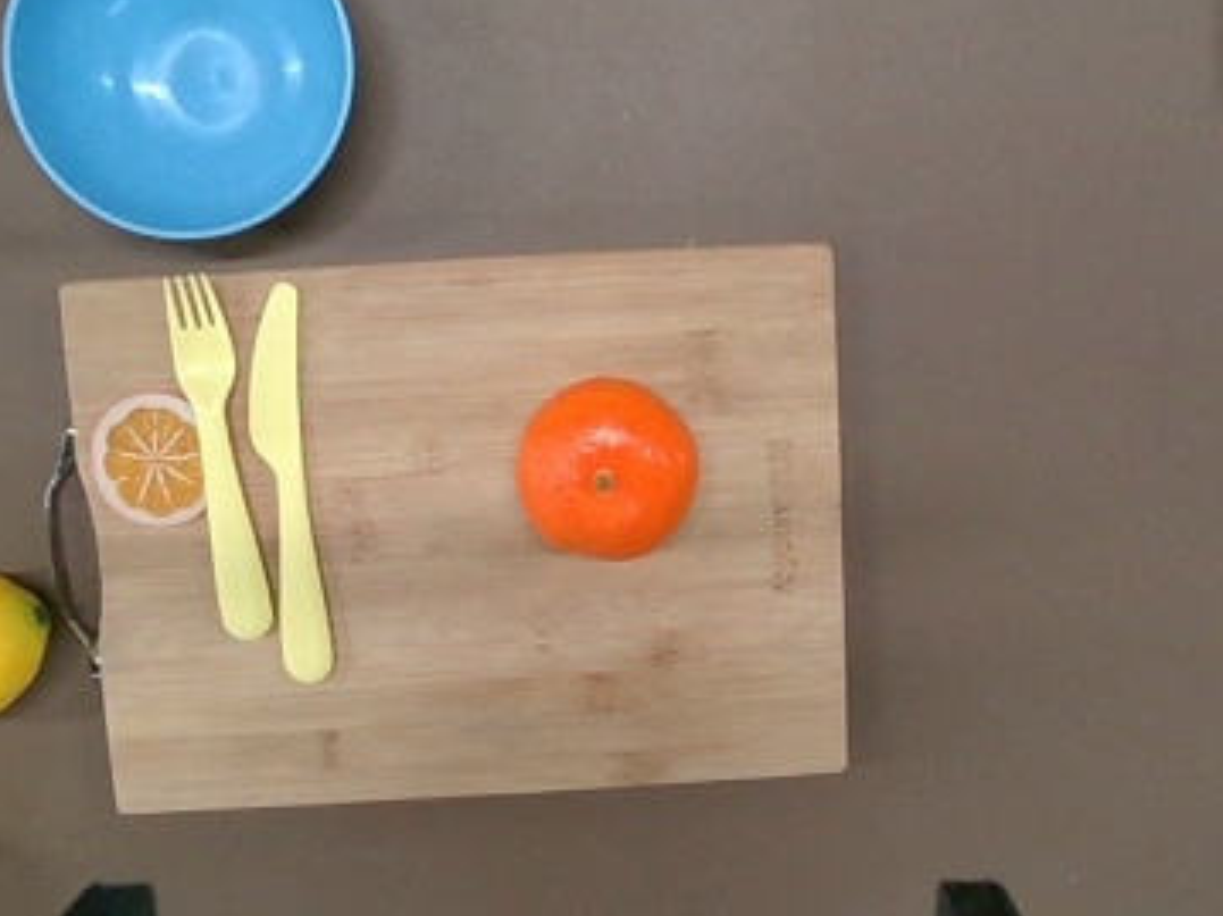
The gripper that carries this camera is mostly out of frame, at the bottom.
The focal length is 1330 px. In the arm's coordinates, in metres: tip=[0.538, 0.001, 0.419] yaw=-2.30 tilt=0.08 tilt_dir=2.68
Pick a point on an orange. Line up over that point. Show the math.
Orange: at (604, 451)
Spot straight below the gripper: (589, 424)
Offset right in the image ~ 0.005 m
Offset up in the image ~ -0.010 m
Image right, in the arm's axes = (cos(yaw), sin(yaw)) = (cos(-2.30), sin(-2.30)) = (-0.666, -0.746)
Image up, in the arm's axes = (-sin(yaw), cos(yaw)) = (0.746, -0.666)
Move = offset right * image right + offset up * image up = 0.005 * (-0.666, -0.746) + (-0.010) * (0.746, -0.666) = (-0.011, 0.003) m
New position = tip + move = (0.538, 0.001) + (-0.011, 0.003) = (0.527, 0.004) m
Length of the move = sqrt((-0.011)**2 + 0.003**2) = 0.011 m
Lined up before moving (within 0.02 m)? 0.011 < 0.02, so yes
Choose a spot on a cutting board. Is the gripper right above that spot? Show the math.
Cutting board: at (505, 669)
Spot straight below the gripper: (589, 424)
Offset right in the image ~ -0.041 m
Offset up in the image ~ -0.117 m
Image right, in the arm's axes = (cos(yaw), sin(yaw)) = (cos(-2.30), sin(-2.30)) = (-0.666, -0.746)
Image up, in the arm's axes = (-sin(yaw), cos(yaw)) = (0.746, -0.666)
Move = offset right * image right + offset up * image up = -0.041 * (-0.666, -0.746) + (-0.117) * (0.746, -0.666) = (-0.060, 0.109) m
New position = tip + move = (0.538, 0.001) + (-0.060, 0.109) = (0.478, 0.110) m
Length of the move = sqrt((-0.060)**2 + 0.109**2) = 0.124 m
Lined up (within 0.02 m)? 0.124 >= 0.02, so no
